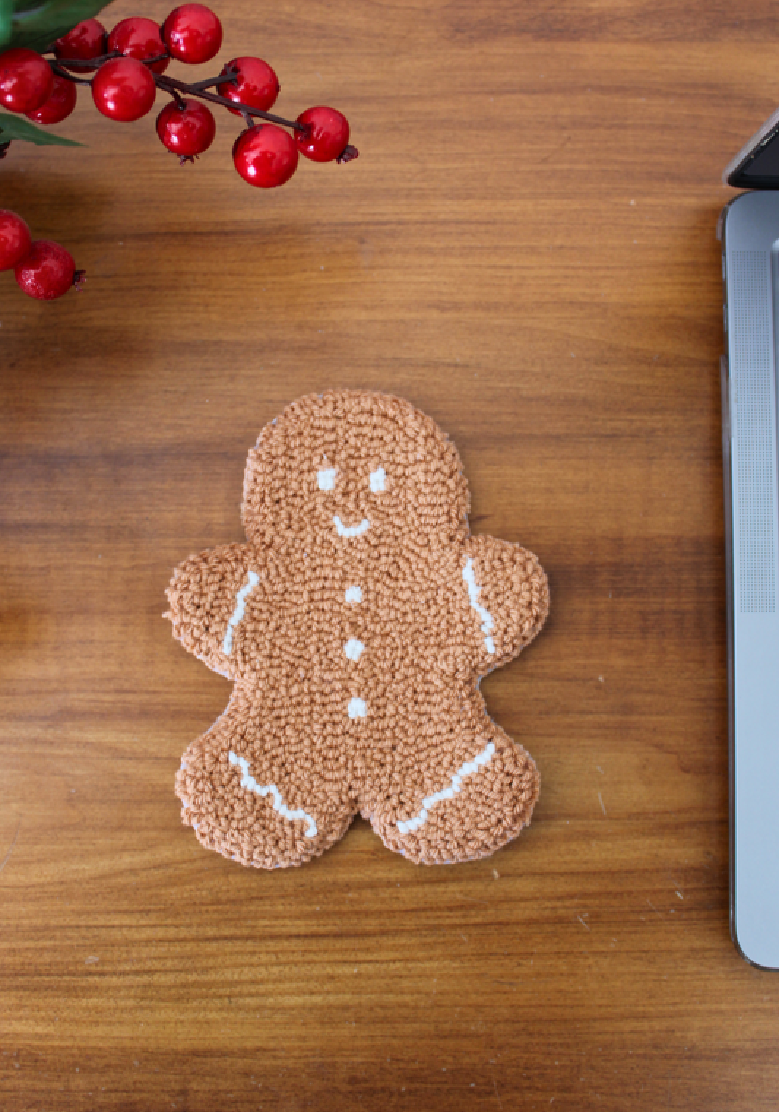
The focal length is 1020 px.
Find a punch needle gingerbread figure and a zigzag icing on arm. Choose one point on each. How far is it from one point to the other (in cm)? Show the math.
Punch needle gingerbread figure: pixel (355, 645), depth ≈ 28.0 cm
Zigzag icing on arm: pixel (477, 605), depth ≈ 27.8 cm
Gap across the image ≈ 3.5 cm
Depth gap = 28.0 - 27.8 = 0.2 cm
Total distance = √(gap across the image² + depth gap²) = √(3.5² + 0.2²) = 3.5 cm
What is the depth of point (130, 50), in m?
0.241
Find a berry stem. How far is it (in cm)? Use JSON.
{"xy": [173, 85], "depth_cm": 24.0}
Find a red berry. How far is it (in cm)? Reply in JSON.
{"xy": [265, 155], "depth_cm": 24.6}
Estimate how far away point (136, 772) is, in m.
0.283
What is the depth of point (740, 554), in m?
0.280
